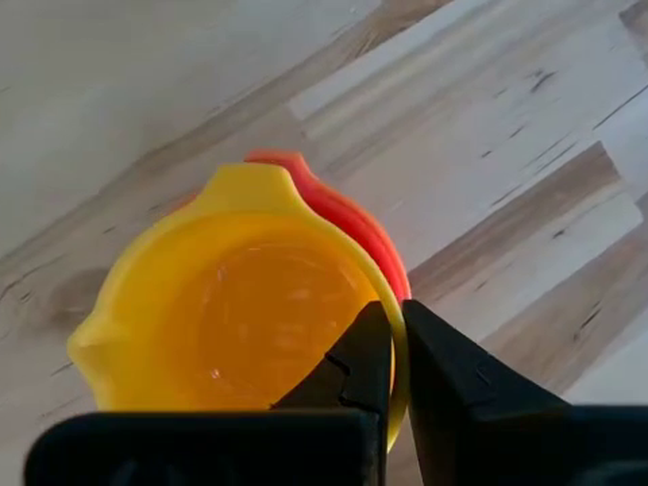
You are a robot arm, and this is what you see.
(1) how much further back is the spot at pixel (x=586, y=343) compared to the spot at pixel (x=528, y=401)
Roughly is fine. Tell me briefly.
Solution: It's 13 centimetres deeper.
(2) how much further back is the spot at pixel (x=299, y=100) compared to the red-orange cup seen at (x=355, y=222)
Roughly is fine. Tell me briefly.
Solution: It's 6 centimetres deeper.
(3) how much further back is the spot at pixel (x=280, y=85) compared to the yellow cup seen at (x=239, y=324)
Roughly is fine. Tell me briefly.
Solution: It's 5 centimetres deeper.
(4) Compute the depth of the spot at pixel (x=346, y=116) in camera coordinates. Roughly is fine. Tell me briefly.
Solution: Approximately 18 centimetres.
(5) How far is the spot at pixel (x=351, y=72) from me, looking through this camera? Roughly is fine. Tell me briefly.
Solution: Its depth is about 18 centimetres.
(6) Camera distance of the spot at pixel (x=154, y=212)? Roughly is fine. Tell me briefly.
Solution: Estimated at 18 centimetres.
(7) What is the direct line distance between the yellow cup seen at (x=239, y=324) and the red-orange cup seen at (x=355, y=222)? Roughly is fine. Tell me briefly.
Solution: approx 4 centimetres
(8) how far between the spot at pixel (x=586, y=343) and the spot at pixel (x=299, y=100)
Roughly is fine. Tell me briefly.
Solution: I get 17 centimetres.
